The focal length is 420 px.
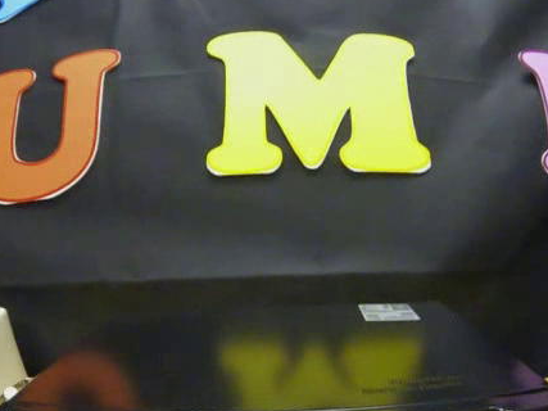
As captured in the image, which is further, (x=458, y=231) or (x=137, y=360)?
(x=458, y=231)

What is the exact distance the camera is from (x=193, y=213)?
0.56 meters

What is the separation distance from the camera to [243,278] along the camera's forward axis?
550 mm

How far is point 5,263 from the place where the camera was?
0.55m

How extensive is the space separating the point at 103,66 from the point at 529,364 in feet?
2.93

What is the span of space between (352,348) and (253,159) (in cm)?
37.7

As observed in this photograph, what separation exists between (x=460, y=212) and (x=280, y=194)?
26.2cm

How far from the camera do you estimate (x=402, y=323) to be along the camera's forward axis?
29.9 cm

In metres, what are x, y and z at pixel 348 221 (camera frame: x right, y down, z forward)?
(0.102, 0.023, 0.559)

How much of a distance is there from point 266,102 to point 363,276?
314 millimetres

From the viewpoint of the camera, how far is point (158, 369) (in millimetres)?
217

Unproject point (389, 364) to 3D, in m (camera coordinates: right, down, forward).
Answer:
(0.068, 0.101, 0.212)

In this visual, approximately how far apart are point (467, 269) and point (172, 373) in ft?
1.61

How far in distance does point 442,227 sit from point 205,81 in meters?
0.42

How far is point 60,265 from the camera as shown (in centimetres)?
55.1

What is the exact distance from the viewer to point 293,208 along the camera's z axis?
1.842 feet

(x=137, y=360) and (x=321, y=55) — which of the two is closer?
(x=137, y=360)

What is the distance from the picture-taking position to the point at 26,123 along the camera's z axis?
574 mm

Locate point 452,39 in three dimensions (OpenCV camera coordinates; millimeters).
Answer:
(290, -343, 603)

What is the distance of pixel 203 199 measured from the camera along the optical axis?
562 mm
